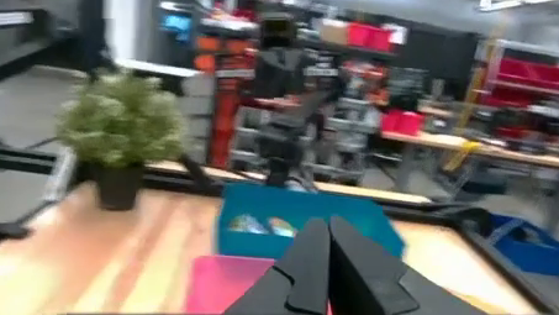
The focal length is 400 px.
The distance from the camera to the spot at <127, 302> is 431 mm.
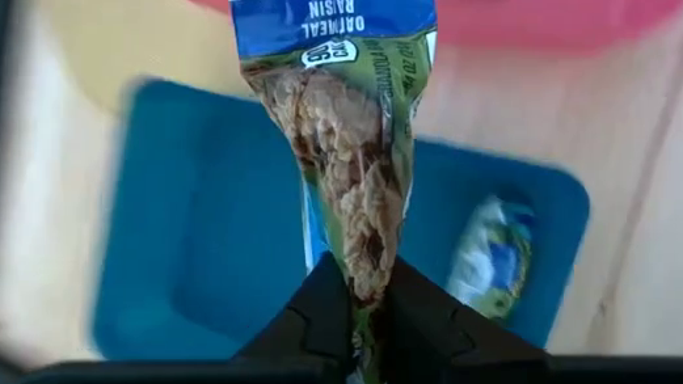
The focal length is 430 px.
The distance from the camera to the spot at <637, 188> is 244 mm.
